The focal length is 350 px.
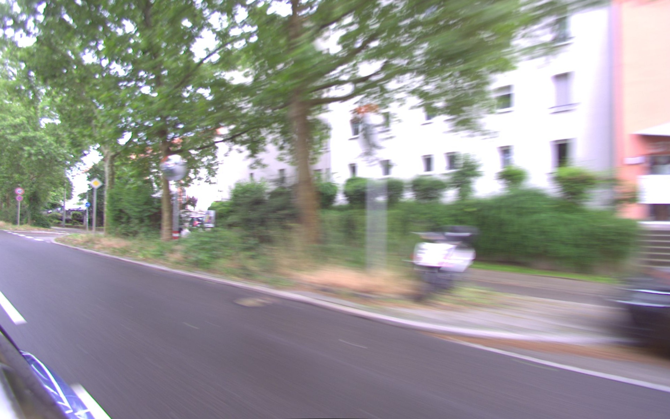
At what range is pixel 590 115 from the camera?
534 inches

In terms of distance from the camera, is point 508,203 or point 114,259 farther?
point 114,259

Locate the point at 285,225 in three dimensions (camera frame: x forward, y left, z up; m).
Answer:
(9.08, 1.15, -0.43)

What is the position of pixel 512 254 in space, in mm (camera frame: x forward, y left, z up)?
(11188, -5869, -1430)

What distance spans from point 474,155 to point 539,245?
7229 mm

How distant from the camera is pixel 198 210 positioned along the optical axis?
16.4 m

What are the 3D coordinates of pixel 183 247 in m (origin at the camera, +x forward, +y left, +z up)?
(10.79, 4.55, -1.18)

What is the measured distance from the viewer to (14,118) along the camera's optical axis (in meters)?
28.0

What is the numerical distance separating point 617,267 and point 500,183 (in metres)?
7.01

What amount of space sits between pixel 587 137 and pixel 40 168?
123ft

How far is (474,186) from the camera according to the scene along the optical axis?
13.4 metres

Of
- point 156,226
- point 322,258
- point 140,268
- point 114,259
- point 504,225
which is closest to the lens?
point 322,258

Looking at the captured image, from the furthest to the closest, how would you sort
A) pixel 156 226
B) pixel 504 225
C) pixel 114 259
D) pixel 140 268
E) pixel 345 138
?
pixel 345 138 > pixel 156 226 > pixel 114 259 > pixel 504 225 > pixel 140 268

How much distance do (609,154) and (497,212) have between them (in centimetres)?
590

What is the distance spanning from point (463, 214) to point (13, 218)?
41.5 m

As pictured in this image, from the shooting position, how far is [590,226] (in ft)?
30.7

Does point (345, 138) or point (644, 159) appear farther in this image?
point (345, 138)

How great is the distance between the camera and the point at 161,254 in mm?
10821

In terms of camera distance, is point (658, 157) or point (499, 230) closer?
point (499, 230)

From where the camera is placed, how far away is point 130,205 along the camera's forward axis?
15225 millimetres

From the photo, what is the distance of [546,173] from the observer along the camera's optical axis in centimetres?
1448

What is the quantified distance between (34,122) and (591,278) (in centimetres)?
4202

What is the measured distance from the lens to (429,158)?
18153 millimetres
